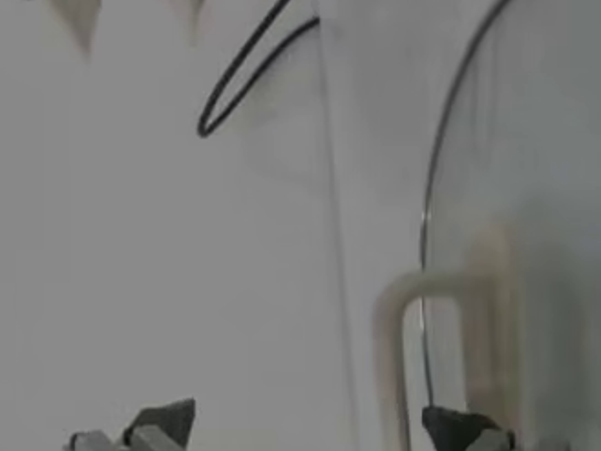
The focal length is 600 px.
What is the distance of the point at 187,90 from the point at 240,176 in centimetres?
9.7

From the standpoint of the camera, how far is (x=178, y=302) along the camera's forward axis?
1.869 feet

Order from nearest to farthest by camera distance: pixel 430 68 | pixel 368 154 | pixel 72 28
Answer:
pixel 72 28, pixel 430 68, pixel 368 154

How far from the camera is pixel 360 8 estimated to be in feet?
1.550

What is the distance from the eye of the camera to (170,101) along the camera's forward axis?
585 mm

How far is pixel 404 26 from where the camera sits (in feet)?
1.257

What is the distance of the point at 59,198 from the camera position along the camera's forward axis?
1.835 ft

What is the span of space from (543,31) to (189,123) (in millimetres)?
408

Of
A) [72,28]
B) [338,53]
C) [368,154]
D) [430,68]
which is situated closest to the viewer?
[72,28]

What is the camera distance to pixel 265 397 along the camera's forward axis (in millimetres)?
576

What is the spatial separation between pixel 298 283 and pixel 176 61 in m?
0.246

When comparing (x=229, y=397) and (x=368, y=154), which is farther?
(x=229, y=397)

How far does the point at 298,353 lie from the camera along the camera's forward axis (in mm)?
585

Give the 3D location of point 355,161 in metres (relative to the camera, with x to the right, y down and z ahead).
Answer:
(0.047, -0.054, 0.527)

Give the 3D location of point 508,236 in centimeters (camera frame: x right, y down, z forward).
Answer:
(8.9, 0.5, 26.0)

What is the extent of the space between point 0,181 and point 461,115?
17.18 inches

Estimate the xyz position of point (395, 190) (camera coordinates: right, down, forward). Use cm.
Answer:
(6.6, -2.4, 42.9)

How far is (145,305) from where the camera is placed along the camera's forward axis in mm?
564

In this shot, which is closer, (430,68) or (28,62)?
(430,68)

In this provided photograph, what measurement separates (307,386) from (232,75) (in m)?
0.311

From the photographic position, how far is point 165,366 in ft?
1.846

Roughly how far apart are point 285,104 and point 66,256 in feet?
0.843

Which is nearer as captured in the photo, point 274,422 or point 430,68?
point 430,68
